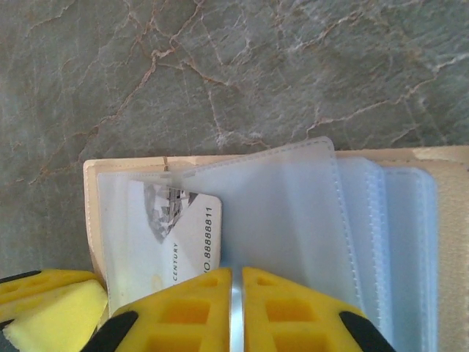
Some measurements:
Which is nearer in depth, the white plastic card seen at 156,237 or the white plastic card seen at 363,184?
The white plastic card seen at 363,184.
